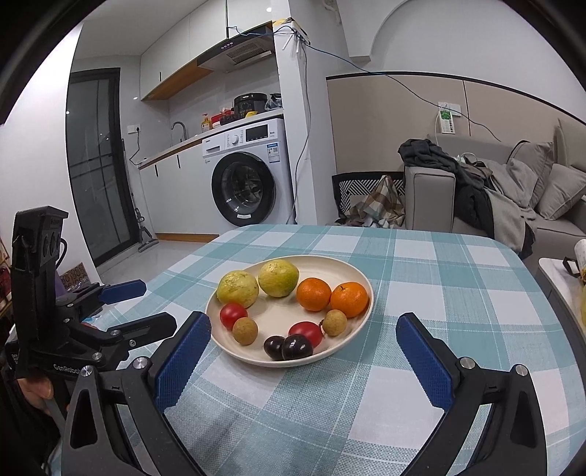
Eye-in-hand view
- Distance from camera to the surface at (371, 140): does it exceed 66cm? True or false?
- true
